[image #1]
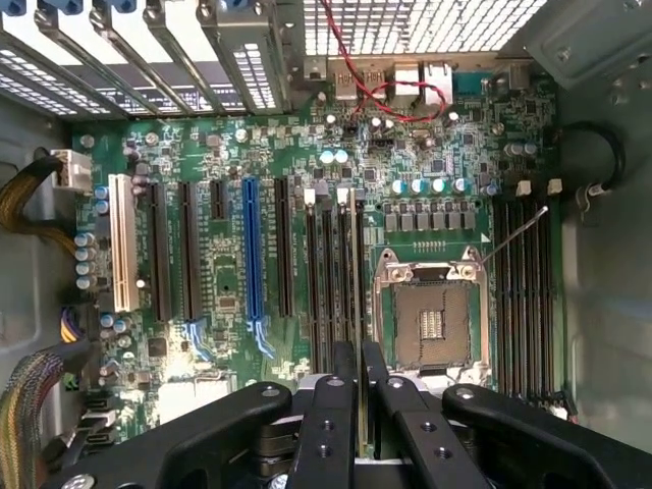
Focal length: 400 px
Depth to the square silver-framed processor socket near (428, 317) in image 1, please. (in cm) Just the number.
26.8

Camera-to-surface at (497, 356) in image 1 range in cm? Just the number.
27.2

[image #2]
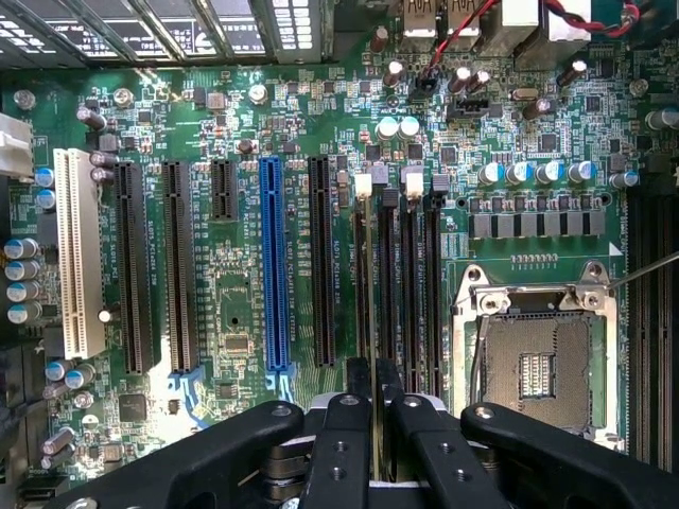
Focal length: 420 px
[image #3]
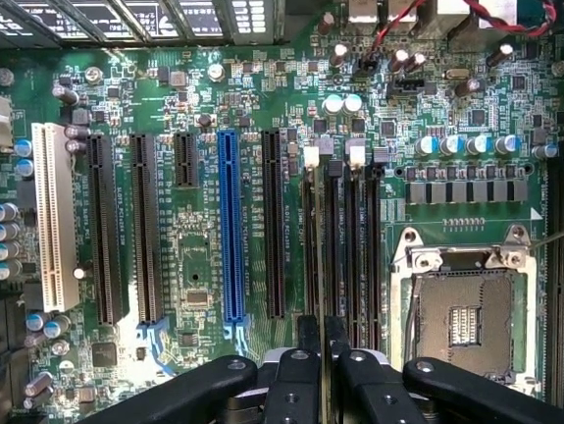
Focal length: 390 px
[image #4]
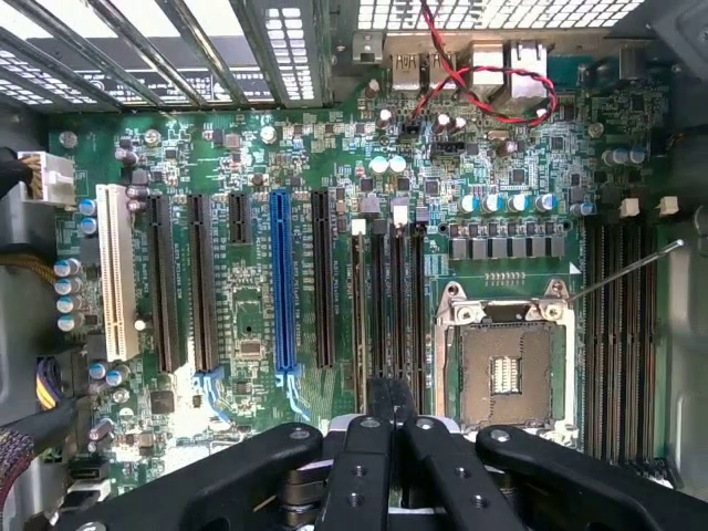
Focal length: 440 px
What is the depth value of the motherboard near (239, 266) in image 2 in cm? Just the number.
18.6

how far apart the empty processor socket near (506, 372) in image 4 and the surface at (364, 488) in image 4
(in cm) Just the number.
17.4

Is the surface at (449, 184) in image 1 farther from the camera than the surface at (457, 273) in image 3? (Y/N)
Y.

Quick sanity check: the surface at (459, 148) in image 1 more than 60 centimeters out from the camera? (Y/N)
N.

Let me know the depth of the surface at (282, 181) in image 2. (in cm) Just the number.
18.4

